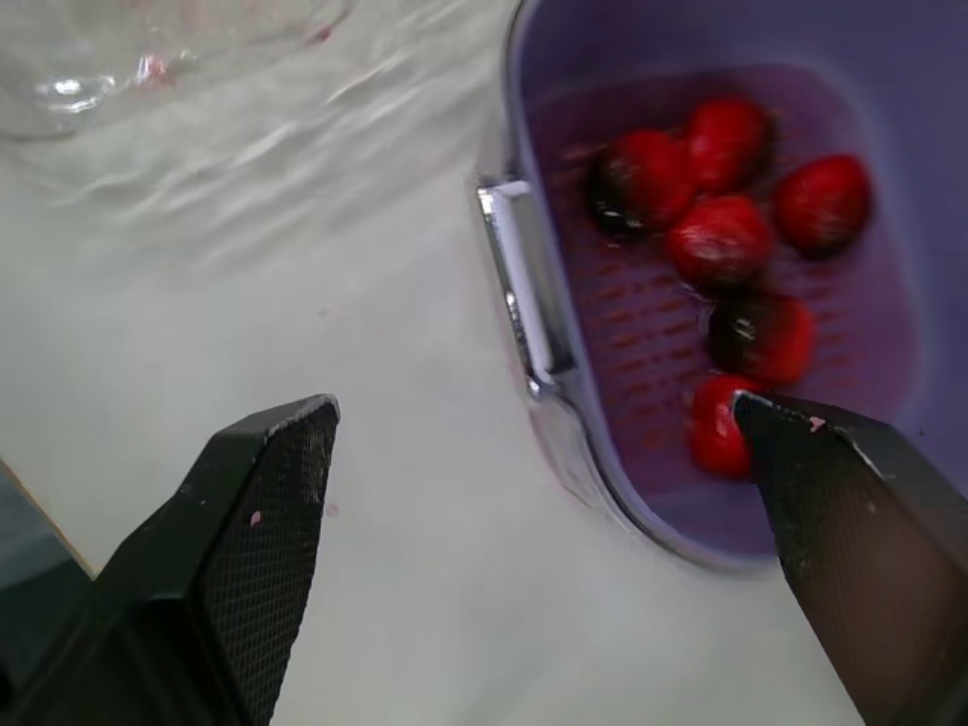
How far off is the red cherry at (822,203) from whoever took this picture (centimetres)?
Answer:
18.3 centimeters
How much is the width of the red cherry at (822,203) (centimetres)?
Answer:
3.0 centimeters
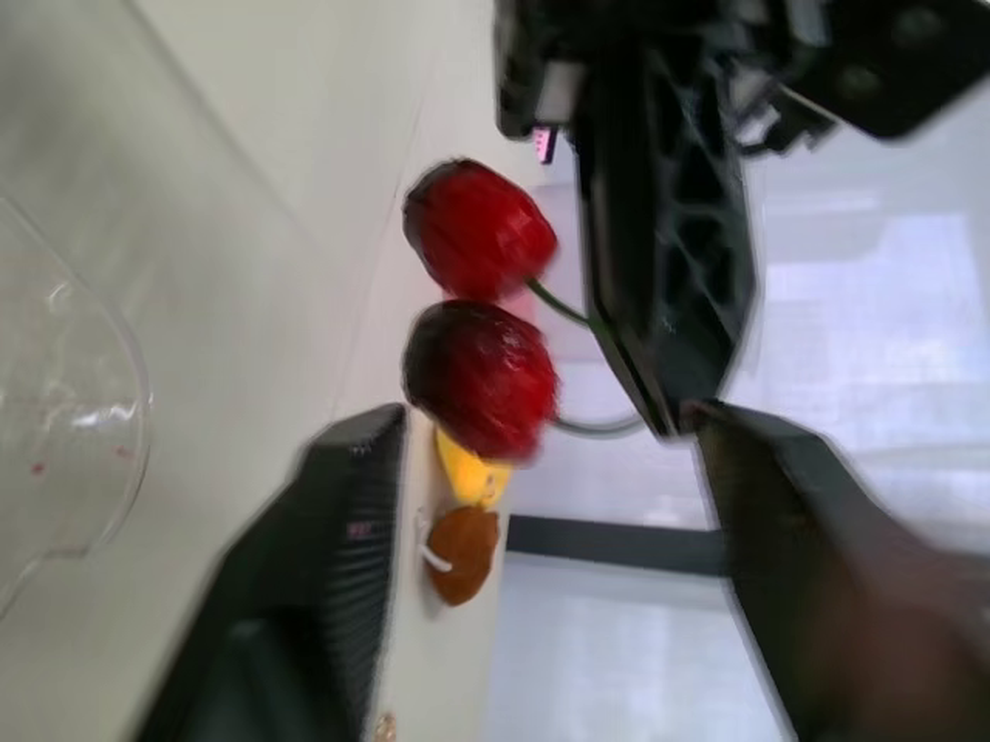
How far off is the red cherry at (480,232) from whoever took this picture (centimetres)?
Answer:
11.0 centimeters
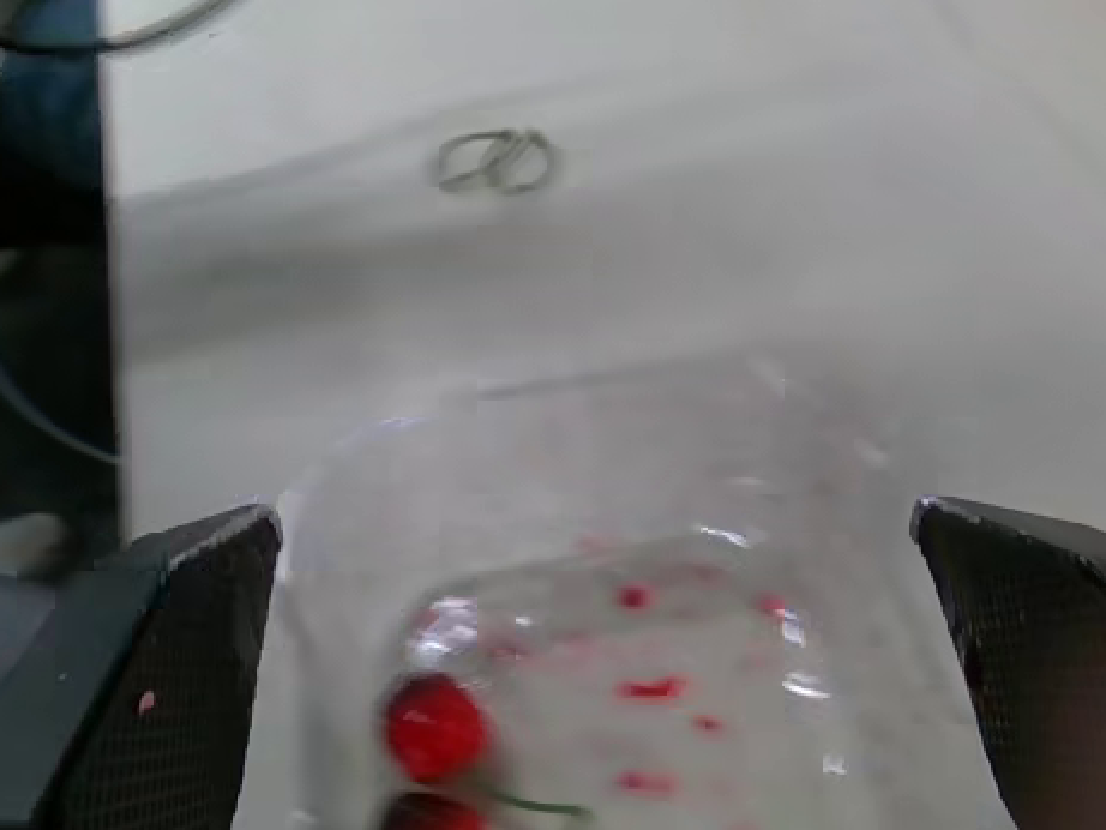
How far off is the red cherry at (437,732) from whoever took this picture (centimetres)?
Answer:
25.0 centimeters
